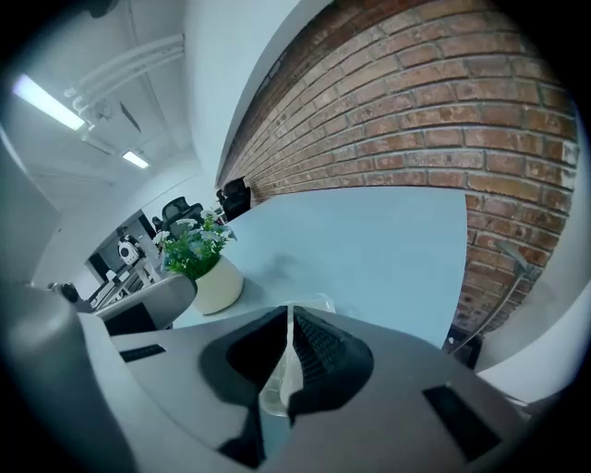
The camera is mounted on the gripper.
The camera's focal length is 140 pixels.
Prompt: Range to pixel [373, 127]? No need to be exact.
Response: 14 inches

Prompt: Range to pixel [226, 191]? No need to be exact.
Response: 51 inches

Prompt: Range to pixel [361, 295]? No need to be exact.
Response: 7 inches

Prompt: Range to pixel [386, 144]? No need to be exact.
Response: 14 inches

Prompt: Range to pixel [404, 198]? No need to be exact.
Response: 13 inches

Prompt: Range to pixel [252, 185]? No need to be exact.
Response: 62 inches

